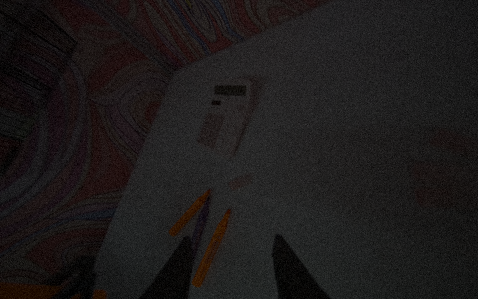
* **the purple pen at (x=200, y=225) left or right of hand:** left
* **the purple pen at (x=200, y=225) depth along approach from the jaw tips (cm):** 14.7
